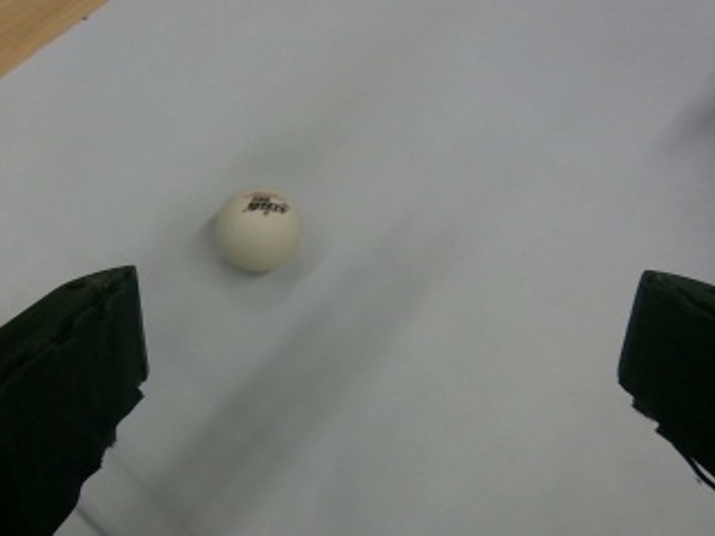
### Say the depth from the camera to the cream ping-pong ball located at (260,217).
0.212 metres

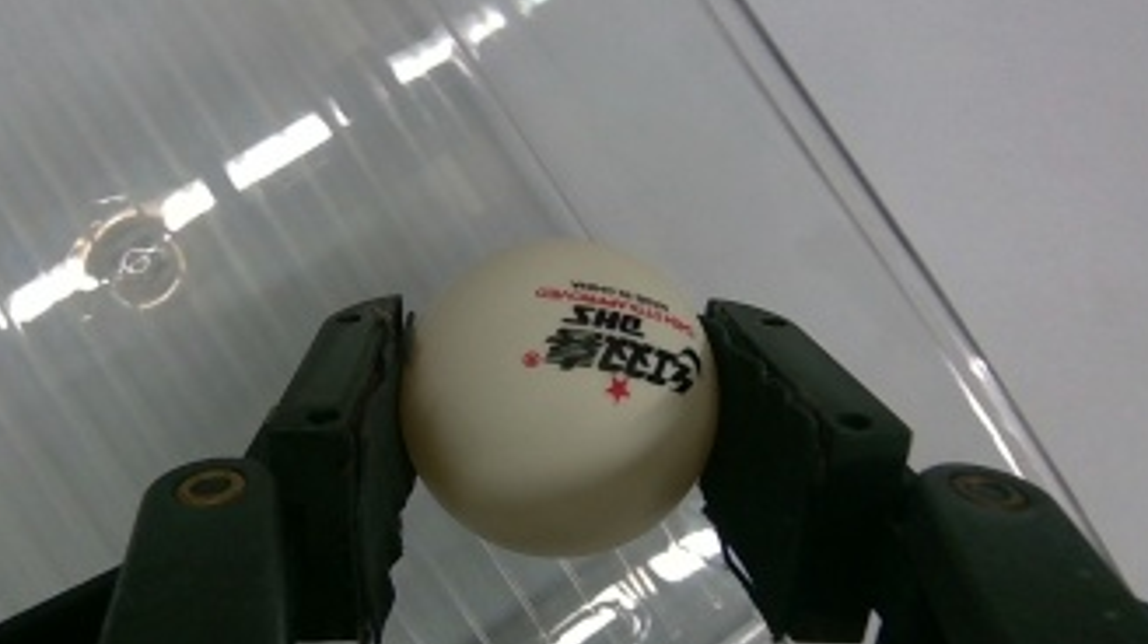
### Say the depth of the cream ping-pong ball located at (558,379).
0.087 metres

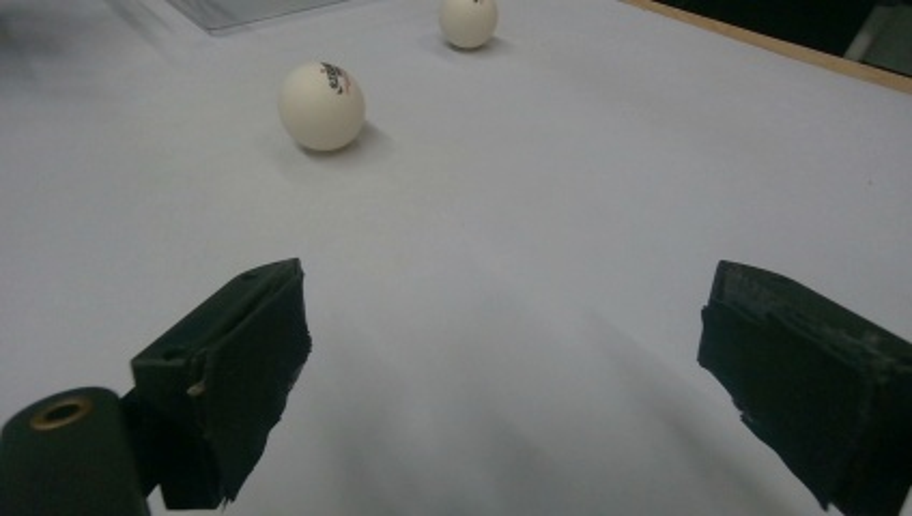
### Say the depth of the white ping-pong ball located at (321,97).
0.202 metres

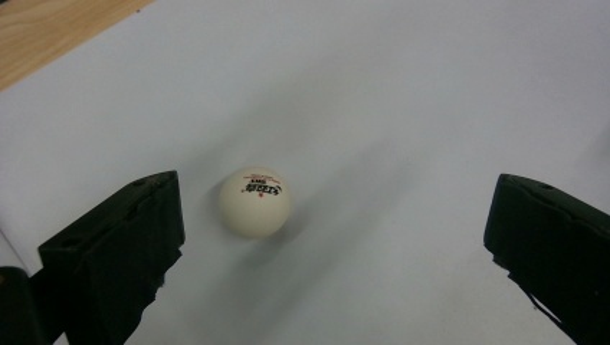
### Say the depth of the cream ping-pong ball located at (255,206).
0.155 metres

